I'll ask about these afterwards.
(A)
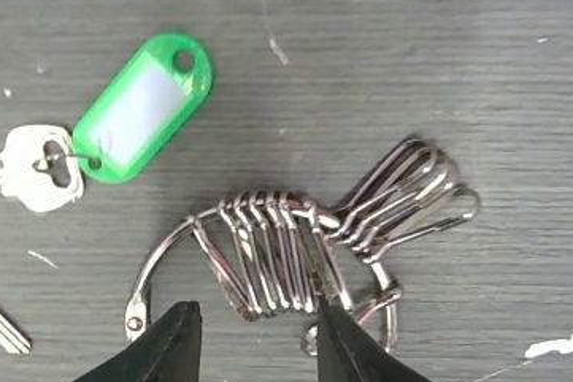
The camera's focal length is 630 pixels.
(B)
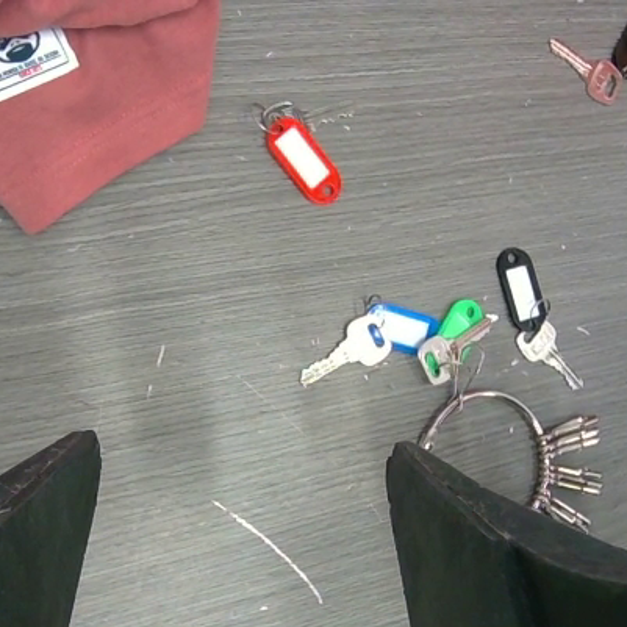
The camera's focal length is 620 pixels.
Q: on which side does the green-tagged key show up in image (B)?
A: right
